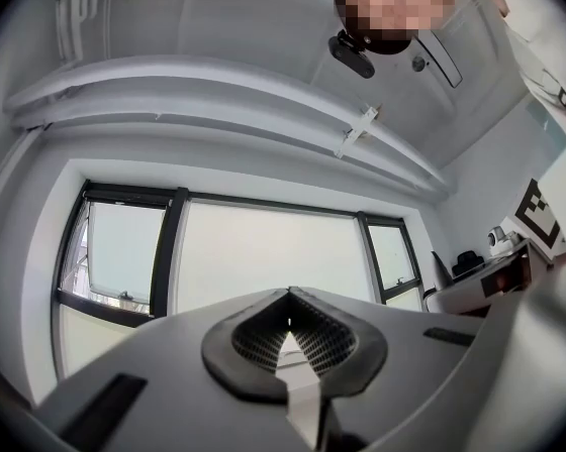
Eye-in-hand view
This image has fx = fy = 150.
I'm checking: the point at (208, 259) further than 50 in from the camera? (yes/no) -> no
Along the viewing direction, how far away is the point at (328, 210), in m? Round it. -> 1.43
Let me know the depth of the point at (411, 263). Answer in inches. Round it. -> 64
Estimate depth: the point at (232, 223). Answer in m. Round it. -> 1.11
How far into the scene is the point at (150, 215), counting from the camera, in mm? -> 899
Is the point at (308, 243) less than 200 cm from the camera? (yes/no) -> yes
